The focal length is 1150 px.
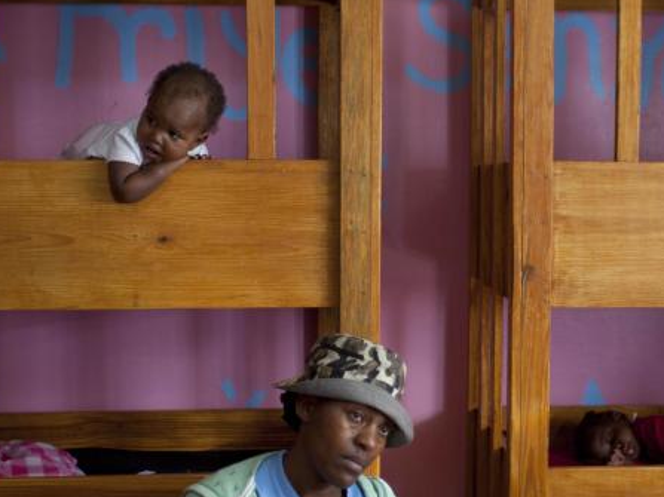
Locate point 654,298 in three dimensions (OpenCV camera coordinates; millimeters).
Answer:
(647, 101, 2286)

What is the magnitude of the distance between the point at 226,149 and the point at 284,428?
0.76 metres

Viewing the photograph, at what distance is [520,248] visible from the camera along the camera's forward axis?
226 centimetres

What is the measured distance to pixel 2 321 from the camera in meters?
3.04

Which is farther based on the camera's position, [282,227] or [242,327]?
[242,327]

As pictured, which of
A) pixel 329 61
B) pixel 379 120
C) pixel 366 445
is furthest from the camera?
pixel 329 61

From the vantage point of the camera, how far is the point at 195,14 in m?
3.01

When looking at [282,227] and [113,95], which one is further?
[113,95]

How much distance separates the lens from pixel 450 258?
10.1 feet

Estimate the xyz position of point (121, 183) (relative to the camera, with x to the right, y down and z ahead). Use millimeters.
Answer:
(-391, -120, 2156)

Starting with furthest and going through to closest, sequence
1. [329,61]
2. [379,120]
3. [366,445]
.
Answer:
1. [329,61]
2. [379,120]
3. [366,445]

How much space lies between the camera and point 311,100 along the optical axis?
3.06 m

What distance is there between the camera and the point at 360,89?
2.20 m

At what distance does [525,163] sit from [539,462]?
0.60 meters

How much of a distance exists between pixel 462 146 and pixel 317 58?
45cm

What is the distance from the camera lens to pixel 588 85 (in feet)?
10.2

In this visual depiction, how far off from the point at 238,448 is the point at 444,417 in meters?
0.60

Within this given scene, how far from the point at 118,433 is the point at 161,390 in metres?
0.23

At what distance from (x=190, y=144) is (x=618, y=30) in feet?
2.80

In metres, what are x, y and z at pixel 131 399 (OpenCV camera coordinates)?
(-0.54, 0.41, 3.07)

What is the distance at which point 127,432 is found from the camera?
2869mm

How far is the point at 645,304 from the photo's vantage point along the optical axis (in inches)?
89.5
